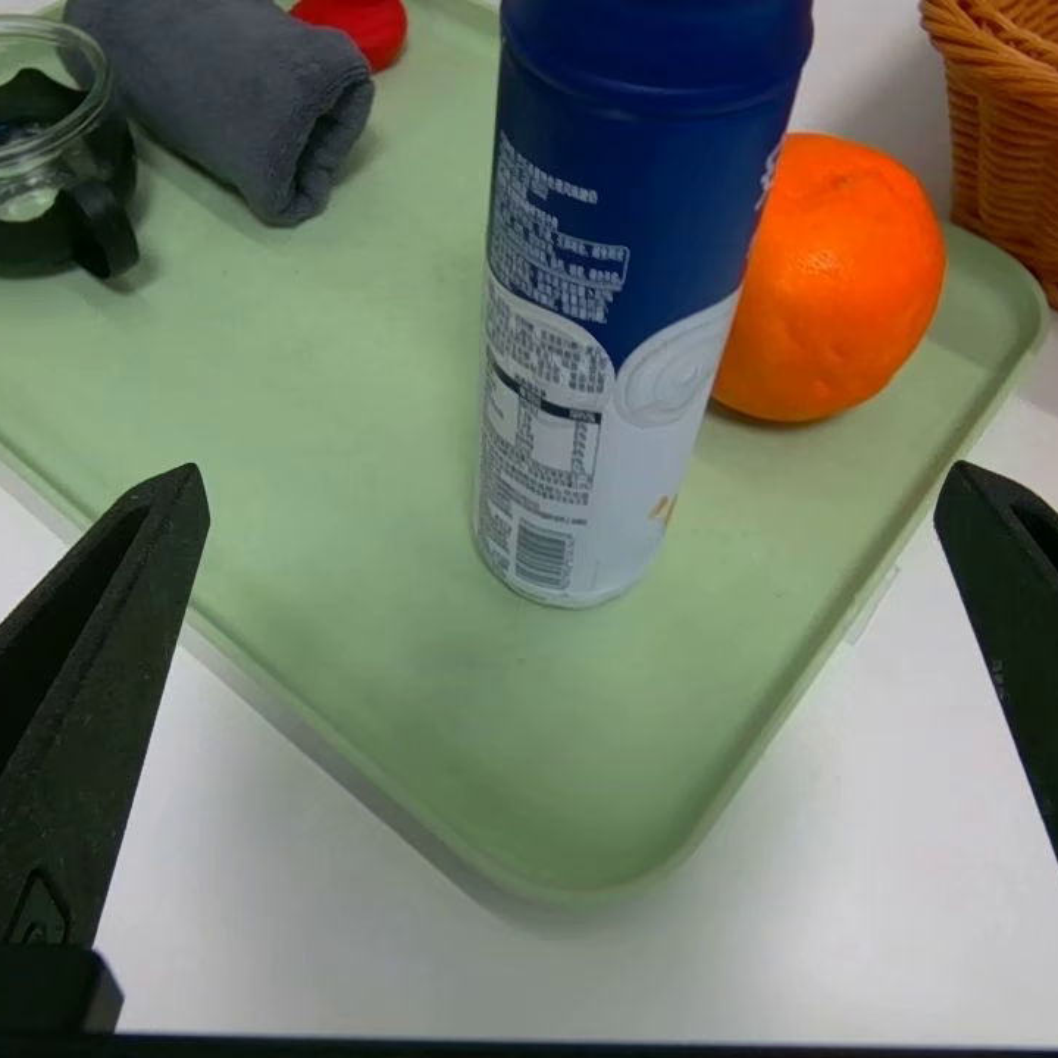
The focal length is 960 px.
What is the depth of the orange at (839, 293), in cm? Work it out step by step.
Real span ≈ 7.2 cm
Opposite edges: (804, 423), (879, 150)
Span in pixels = sqrt((879 - 804)^2 + (423 - 150)^2) = 283 px
Depth = focal length * real span / span in pixels = 960 * 7.2 / 283 = 24.4 cm
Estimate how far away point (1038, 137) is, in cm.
26.8
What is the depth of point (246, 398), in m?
0.288
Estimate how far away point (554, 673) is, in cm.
24.1
